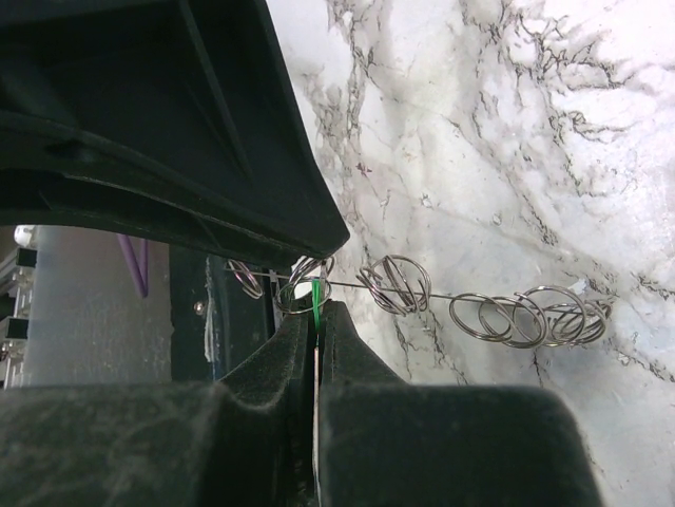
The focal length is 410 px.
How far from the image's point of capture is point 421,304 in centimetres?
23.8

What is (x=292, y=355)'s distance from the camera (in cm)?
9.2

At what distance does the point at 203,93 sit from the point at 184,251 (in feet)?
1.041

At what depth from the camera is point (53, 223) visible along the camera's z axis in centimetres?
12.1

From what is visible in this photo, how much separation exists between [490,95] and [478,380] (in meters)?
0.161

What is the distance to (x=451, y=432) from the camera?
0.099 ft

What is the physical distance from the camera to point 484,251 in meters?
0.223

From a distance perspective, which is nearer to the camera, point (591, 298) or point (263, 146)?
point (263, 146)

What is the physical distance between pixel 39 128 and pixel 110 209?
4.6 centimetres

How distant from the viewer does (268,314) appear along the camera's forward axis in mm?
322

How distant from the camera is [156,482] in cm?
2.8

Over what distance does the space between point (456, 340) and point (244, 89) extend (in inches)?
6.54

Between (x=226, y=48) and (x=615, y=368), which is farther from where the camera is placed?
(x=615, y=368)

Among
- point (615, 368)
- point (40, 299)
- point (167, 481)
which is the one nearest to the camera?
point (167, 481)

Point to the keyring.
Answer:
(396, 283)

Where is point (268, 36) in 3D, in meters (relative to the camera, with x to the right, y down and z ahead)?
(-0.020, -0.060, 0.113)

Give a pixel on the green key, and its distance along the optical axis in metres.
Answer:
(316, 294), 0.132 metres

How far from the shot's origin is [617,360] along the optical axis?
17.7 cm

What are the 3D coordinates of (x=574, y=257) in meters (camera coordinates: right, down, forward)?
(0.111, 0.000, 0.196)
